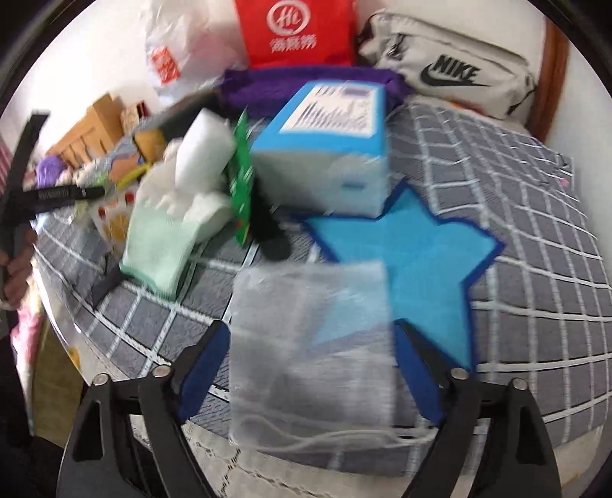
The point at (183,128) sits 225mm from the camera.
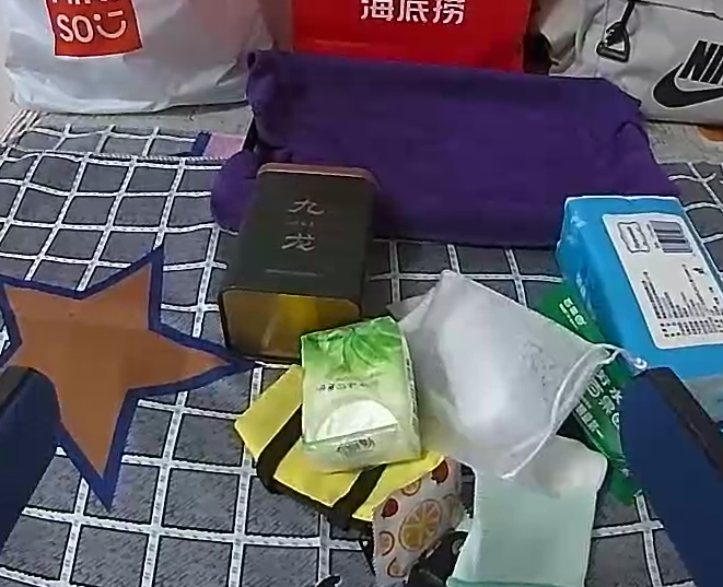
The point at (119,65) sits 520mm from the camera.
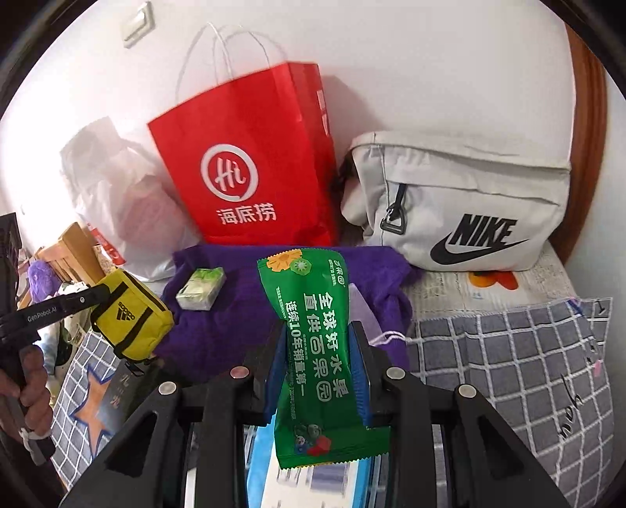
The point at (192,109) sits 220mm from the camera.
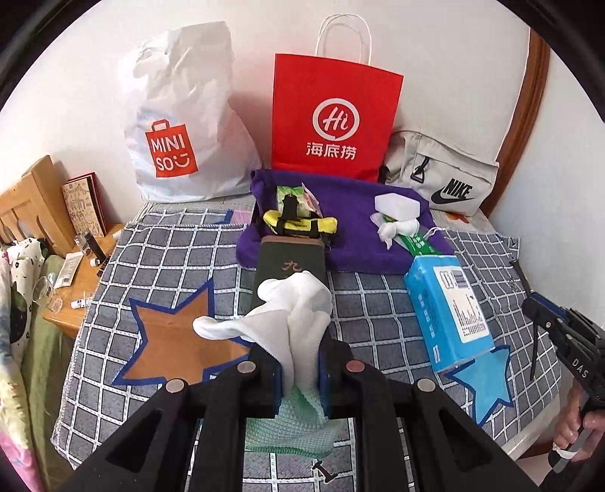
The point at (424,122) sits 449mm from the camera.
